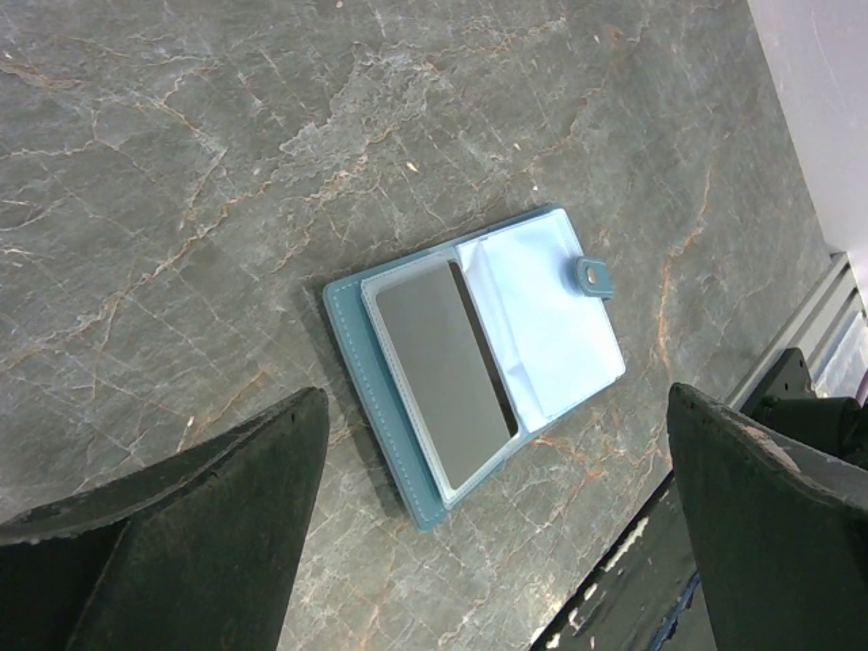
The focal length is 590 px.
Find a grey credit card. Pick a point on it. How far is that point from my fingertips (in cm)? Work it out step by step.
Where the fingertips would meet: pixel (495, 400), depth ≈ 14.9 cm
Grey credit card: pixel (427, 312), depth ≈ 24.6 cm
Forward = object depth - fingertip depth = 24.6 - 14.9 = 9.7 cm
Right of the fingertips ≈ -3.0 cm
Down from the fingertips ≈ -2.5 cm
Distance = √(forward² + right² + down²) = √(9.7² + (-3.0)² + (-2.5)²) = 10.5 cm
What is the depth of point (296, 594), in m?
0.208
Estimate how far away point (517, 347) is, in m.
0.283
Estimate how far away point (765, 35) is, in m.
0.574
